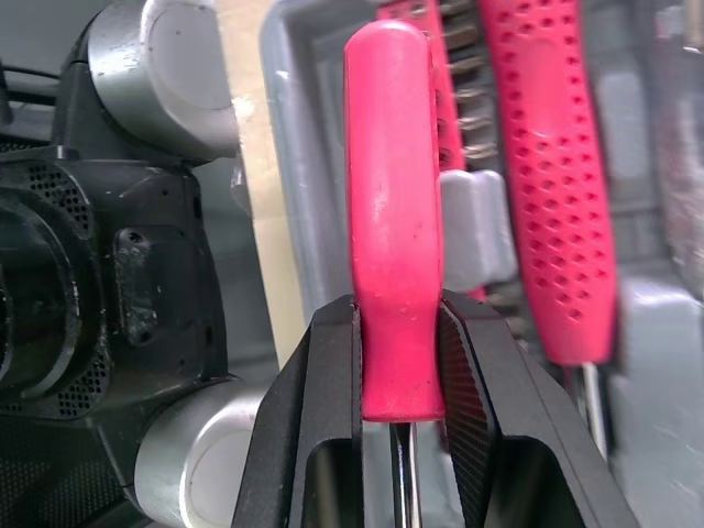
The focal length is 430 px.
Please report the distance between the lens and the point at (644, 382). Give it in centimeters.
10.9
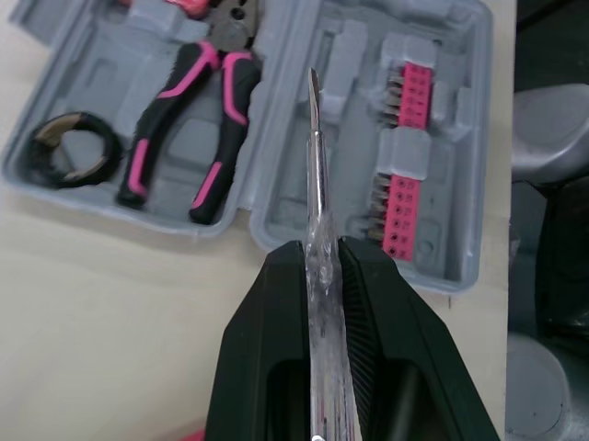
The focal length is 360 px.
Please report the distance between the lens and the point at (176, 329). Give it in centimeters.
18.2
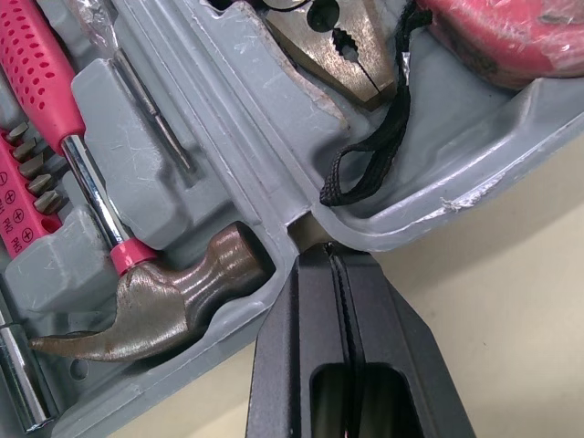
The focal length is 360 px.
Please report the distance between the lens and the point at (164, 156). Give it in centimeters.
11.0
